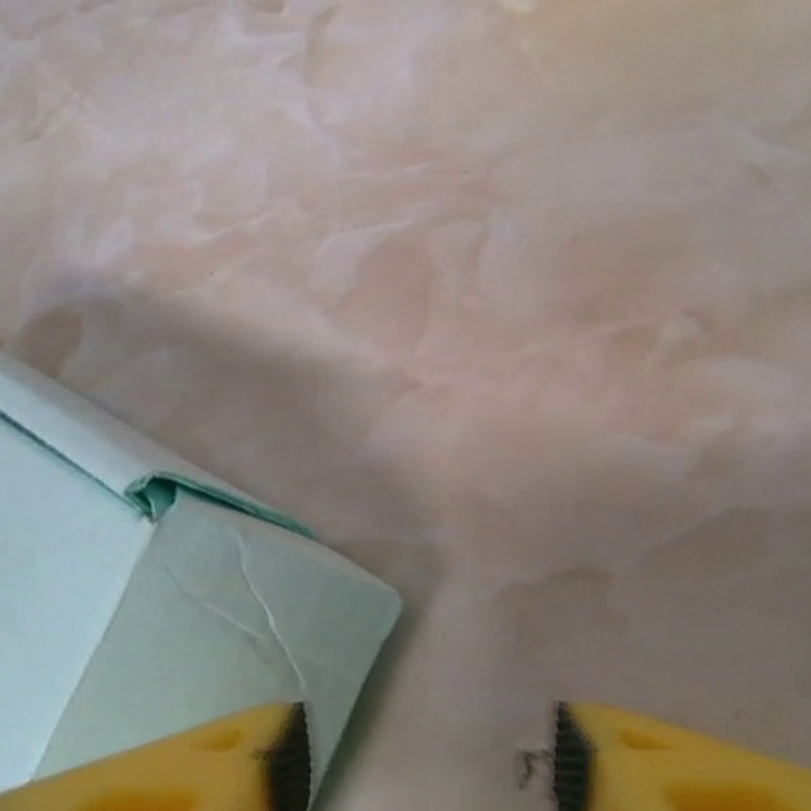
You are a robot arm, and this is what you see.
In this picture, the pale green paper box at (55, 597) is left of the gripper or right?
Left
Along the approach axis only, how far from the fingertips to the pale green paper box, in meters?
~0.019 m
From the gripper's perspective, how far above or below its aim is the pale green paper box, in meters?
Up: 0.008 m
